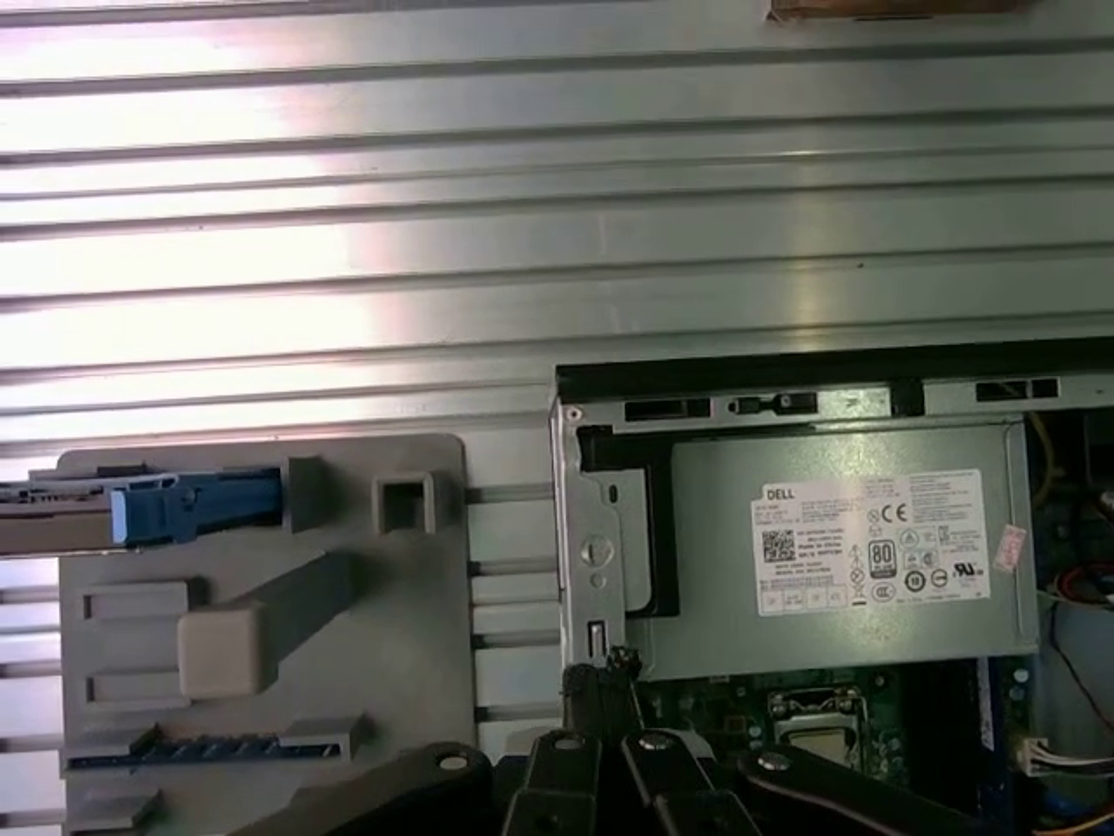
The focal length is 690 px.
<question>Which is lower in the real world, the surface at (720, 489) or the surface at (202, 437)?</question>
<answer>surface at (202, 437)</answer>
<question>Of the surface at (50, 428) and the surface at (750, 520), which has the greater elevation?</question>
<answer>surface at (750, 520)</answer>
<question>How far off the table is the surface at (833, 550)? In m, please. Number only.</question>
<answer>0.156</answer>
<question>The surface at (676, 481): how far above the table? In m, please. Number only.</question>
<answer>0.157</answer>
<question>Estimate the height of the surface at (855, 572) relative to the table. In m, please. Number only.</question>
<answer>0.156</answer>
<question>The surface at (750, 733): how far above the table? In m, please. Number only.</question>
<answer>0.020</answer>
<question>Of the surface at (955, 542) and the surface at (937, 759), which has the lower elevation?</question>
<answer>surface at (937, 759)</answer>
